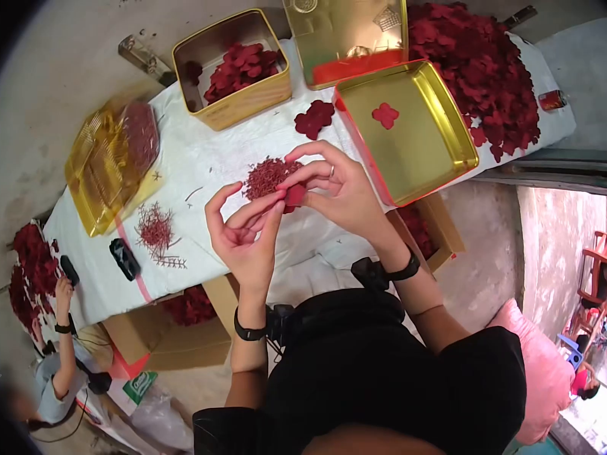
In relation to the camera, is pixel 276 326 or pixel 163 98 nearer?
pixel 276 326

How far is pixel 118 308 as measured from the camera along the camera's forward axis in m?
0.495

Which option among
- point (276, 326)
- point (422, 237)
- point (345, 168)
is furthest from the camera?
point (422, 237)

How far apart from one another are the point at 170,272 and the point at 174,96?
39.9cm

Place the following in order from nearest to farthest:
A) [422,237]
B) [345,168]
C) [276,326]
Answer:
[345,168]
[276,326]
[422,237]

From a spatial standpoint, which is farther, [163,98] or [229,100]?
[163,98]

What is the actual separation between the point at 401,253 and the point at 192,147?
44.2 cm

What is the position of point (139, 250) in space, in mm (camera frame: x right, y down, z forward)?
(-398, 52, 459)

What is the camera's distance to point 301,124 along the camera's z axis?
0.416 metres

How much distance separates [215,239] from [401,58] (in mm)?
518

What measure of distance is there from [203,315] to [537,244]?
2157 millimetres

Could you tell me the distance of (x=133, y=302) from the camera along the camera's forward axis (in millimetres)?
471

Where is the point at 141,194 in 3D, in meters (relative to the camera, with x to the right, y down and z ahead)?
(-0.377, -0.077, 0.442)

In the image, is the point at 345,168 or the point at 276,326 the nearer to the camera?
the point at 345,168

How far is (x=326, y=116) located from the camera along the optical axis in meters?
0.413

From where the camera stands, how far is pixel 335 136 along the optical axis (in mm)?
431

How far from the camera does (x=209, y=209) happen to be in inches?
9.07

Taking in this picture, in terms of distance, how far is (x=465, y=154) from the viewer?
41.6 cm

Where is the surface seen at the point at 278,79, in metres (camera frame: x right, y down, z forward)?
(-0.045, -0.242, 0.325)

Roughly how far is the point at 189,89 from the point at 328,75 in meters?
0.311

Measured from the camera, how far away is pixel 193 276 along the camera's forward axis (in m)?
0.476

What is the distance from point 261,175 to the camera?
17.08 inches

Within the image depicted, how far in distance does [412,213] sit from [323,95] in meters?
0.584
